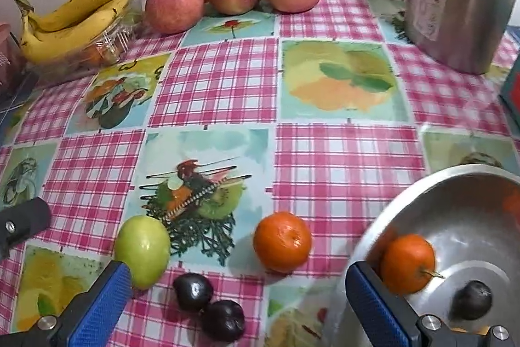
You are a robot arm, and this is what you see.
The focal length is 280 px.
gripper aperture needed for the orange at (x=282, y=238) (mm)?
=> Somewhere near 35 millimeters.
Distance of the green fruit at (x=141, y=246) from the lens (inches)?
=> Looks like 6.6 inches.
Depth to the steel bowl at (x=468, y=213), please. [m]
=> Estimated at 0.154 meters.
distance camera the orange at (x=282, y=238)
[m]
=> It's 0.157 meters away.
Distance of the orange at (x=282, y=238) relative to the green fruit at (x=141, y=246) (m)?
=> Straight line: 0.087 meters.
